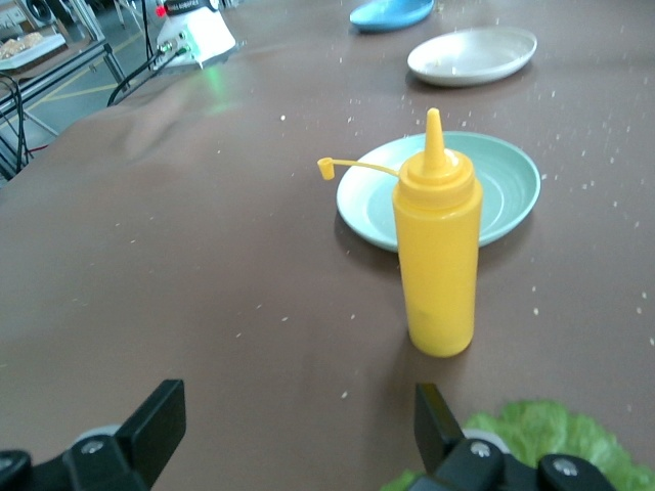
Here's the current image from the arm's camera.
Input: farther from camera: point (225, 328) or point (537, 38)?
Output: point (537, 38)
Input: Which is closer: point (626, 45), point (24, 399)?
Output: point (24, 399)
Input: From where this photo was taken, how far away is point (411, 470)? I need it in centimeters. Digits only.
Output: 24.1
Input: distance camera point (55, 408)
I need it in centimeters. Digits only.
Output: 33.0
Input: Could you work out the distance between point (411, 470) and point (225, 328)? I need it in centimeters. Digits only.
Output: 19.5
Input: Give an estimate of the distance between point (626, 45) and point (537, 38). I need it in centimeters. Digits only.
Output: 13.8
